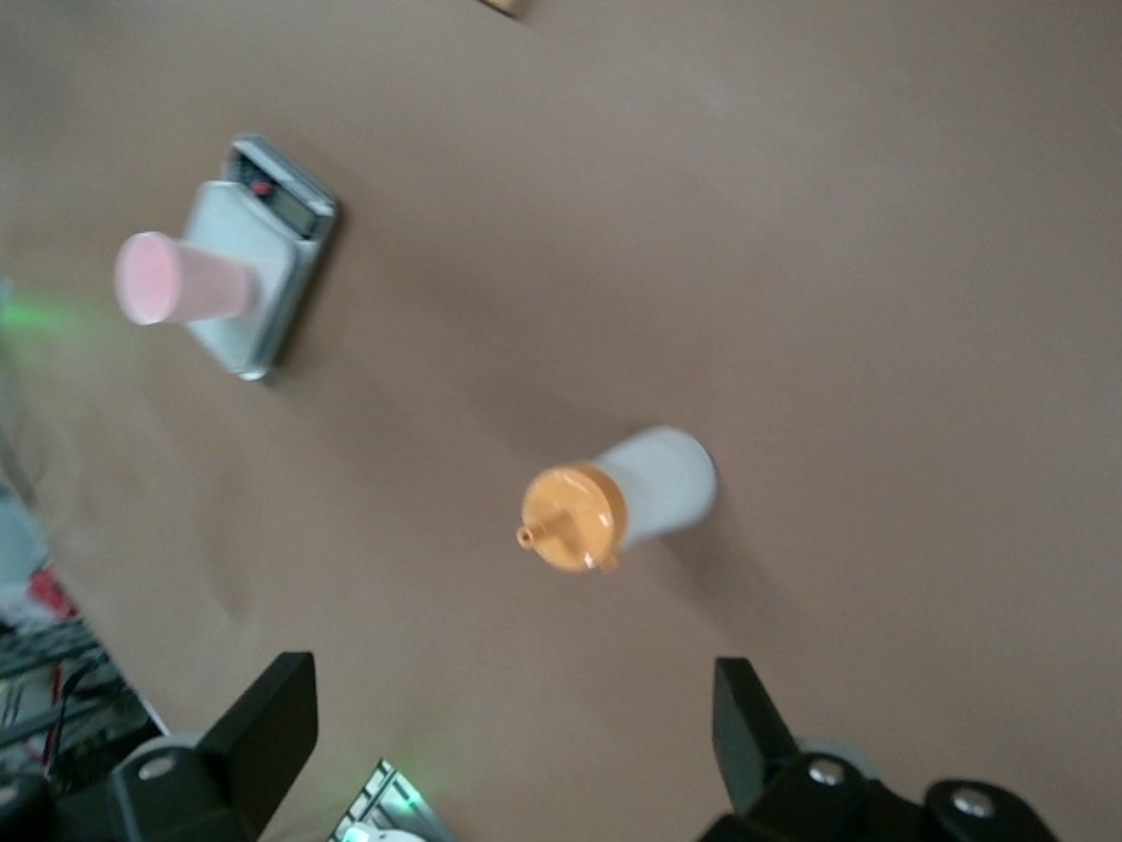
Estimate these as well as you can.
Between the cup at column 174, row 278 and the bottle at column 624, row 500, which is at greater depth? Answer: The cup.
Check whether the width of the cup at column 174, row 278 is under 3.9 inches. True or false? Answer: True.
